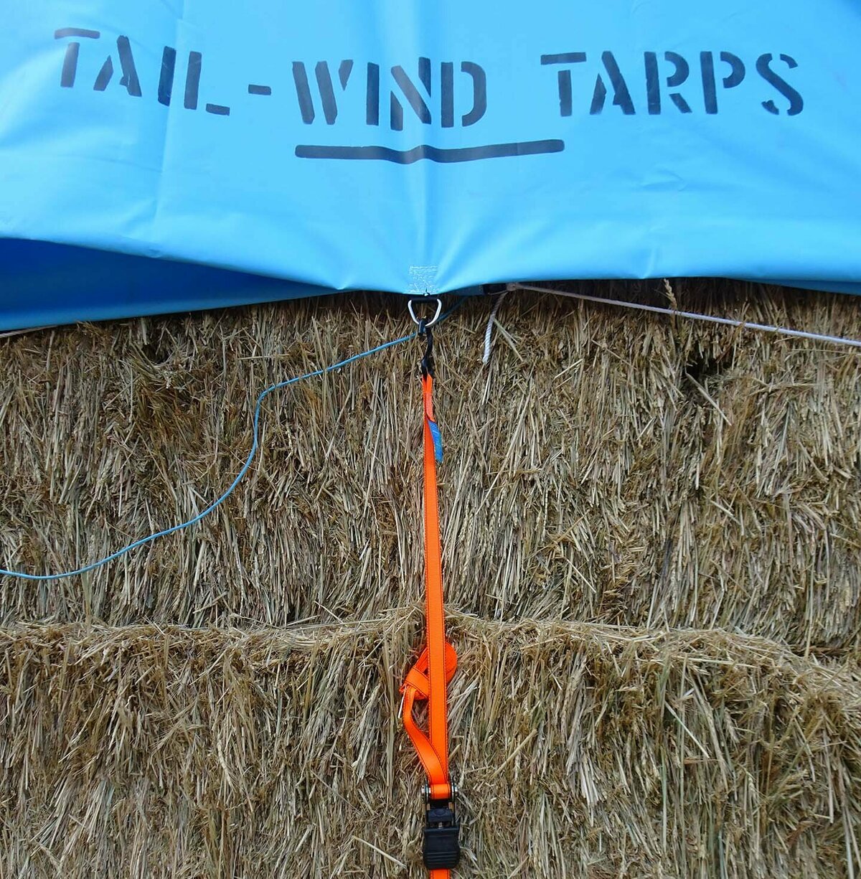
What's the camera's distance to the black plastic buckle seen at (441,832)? Depth: 1406 millimetres.
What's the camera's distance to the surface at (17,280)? Depth: 1480 millimetres.
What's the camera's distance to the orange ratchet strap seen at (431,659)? Depth: 1397 millimetres.
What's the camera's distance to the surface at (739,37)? Depth: 1425 millimetres.
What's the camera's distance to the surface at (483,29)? Depth: 1434 millimetres.
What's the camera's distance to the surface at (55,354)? Depth: 1515 millimetres.
